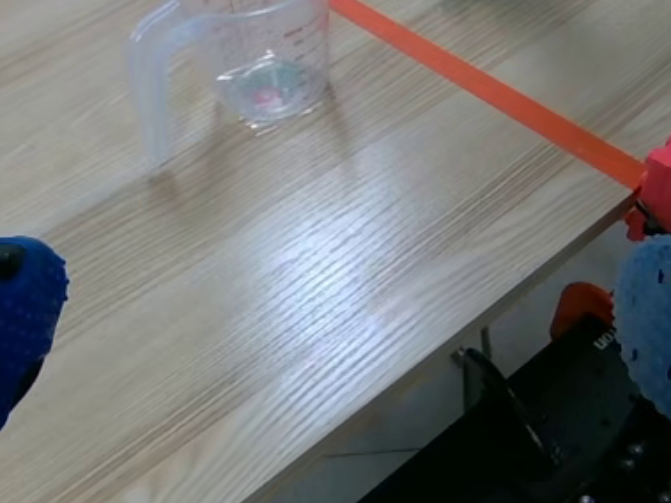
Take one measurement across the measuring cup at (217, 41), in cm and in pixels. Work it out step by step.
Real span ~ 11.5 cm
Endpoints: (130, 73), (326, 2)
Span in the image = sqrt((326 - 130)**2 + (73 - 2)**2) = 208 px
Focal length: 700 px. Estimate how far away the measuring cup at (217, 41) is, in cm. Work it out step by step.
Depth = focal length * real span / span in the image = 700 * 11.5 / 208 = 38.7 cm
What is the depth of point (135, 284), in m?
0.367
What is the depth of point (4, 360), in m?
0.091
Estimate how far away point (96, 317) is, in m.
0.357
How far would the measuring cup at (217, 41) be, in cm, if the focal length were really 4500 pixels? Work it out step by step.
Depth = focal length * real span / span in the image = 4500 * 11.5 / 208 = 248.8 cm
